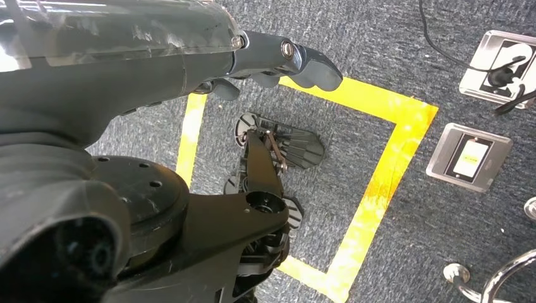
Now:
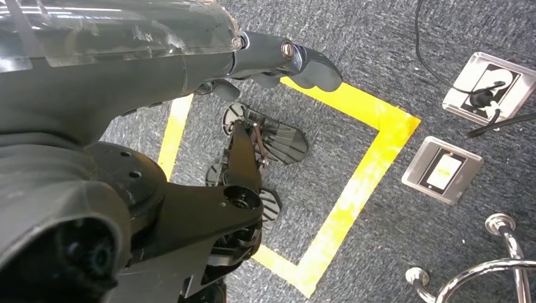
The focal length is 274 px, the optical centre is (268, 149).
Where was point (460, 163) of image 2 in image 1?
[487, 148]
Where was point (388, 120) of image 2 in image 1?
[404, 111]
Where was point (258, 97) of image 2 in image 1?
[268, 104]
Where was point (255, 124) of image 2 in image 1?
[267, 131]
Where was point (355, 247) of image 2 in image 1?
[385, 247]
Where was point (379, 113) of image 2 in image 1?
[394, 106]
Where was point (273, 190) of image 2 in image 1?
[293, 197]
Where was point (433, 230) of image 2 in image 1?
[467, 222]
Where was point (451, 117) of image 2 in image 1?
[471, 101]
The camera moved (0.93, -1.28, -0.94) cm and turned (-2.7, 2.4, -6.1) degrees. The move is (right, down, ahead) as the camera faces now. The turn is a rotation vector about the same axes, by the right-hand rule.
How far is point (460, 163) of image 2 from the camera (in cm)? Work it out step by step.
Match in image 1: (487, 148)
Lens distortion: small
Without the rotation = (487, 148) rotated by (2.7, -2.4, 6.1) degrees = (468, 157)
Disparity in x = 468 - 460 = 8 px, too small to triangulate
Depth by eye ≈ 53.2 cm
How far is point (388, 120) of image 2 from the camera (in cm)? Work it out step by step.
Match in image 1: (404, 111)
Lens distortion: small
Without the rotation = (404, 111) rotated by (2.7, -2.4, 6.1) degrees = (395, 113)
Disparity in x = 395 - 388 = 7 px, too small to triangulate
Depth by eye ≈ 56.2 cm
